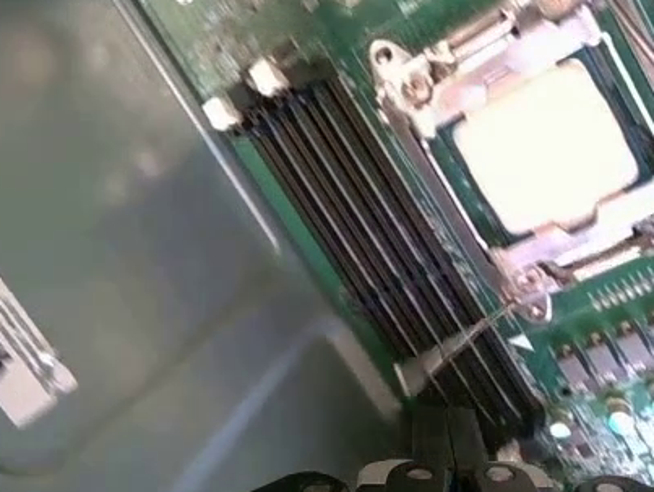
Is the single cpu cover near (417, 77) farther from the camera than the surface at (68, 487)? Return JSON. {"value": true}
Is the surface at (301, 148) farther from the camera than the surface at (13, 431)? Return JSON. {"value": true}
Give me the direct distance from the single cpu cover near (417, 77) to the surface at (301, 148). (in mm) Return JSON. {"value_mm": 45}
